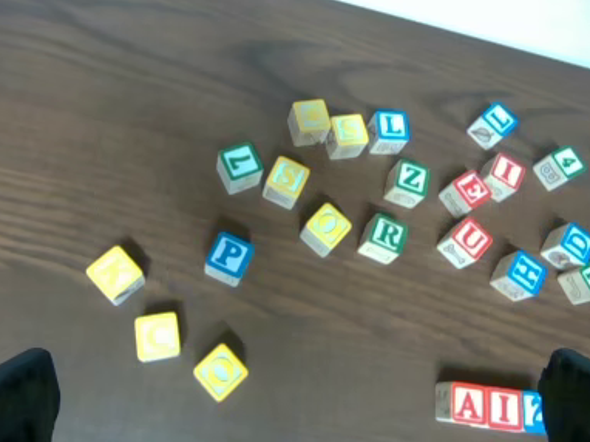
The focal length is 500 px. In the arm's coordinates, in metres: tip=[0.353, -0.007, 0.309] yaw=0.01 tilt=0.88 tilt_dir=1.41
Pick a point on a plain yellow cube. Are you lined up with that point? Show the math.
Plain yellow cube: at (221, 371)
Going straight down, the gripper lands at: (207, 405)
Gap right in the picture ≈ 0.007 m
Gap up in the picture ≈ 0.023 m
Picture right, in the arm's axes = (cos(yaw), sin(yaw)) = (cos(0.01), sin(0.01)) = (1.000, 0.010)
Picture up, in the arm's axes = (-sin(yaw), cos(yaw)) = (-0.010, 1.000)
Move = gap right × picture right + gap up × picture up = 0.007 × (1.000, 0.010) + 0.023 × (-0.010, 1.000) = (0.007, 0.023) m
Goal = tip + move = (0.353, -0.007) + (0.007, 0.023) = (0.360, 0.016) m
Length of the move = √(0.007² + 0.023²) = 0.024 m
Lined up (within 0.02 m)? 0.024 ≥ 0.02, so no
